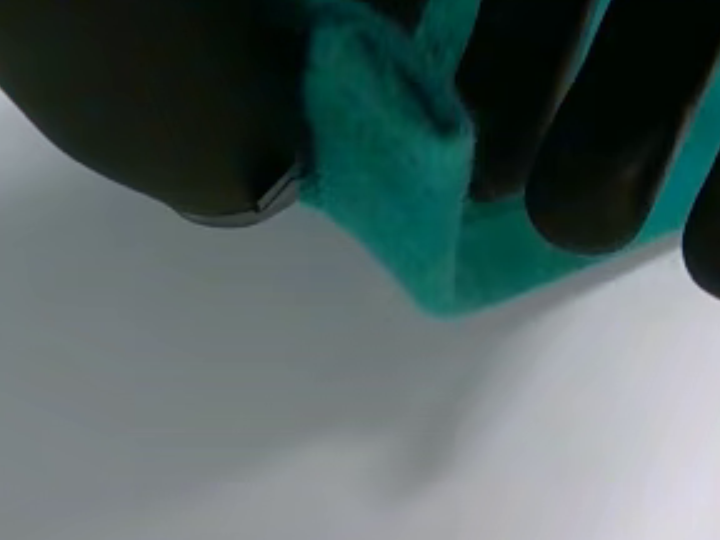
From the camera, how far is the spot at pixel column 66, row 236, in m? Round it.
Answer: about 0.18 metres
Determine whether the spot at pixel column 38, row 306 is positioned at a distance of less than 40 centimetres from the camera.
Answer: yes
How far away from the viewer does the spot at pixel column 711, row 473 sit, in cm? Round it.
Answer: about 24 centimetres
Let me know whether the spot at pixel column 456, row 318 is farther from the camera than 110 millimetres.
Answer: yes
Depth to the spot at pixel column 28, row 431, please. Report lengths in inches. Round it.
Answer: about 7 inches
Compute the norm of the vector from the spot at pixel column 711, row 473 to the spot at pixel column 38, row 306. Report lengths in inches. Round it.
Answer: about 6 inches
